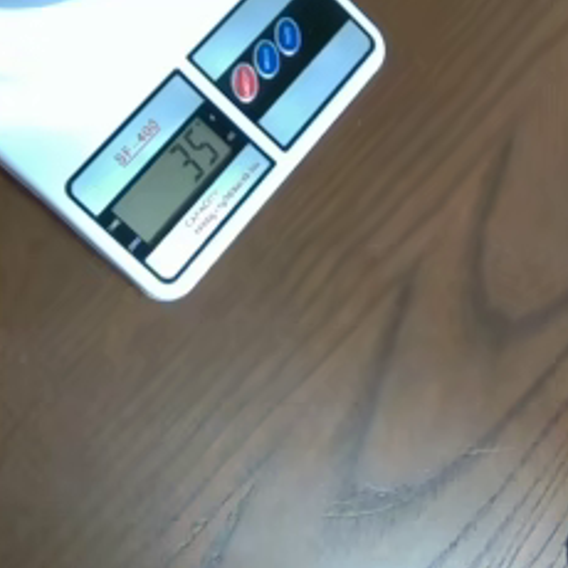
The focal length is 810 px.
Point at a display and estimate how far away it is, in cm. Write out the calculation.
Position in the image: (191, 161)
Edge pixels: (131, 226), (214, 134)
Span in pixels = √((214 − 131)² + (226 − 134)²) = 124 px
Actual span ≈ 4.9 cm
Depth = focal length × actual span ÷ span in pixels = 810 × 4.9 ÷ 124 = 32.0 cm
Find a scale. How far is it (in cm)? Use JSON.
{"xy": [154, 92], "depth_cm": 31.4}
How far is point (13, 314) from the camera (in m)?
0.306
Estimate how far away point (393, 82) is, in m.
0.360
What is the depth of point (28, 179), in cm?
29.8
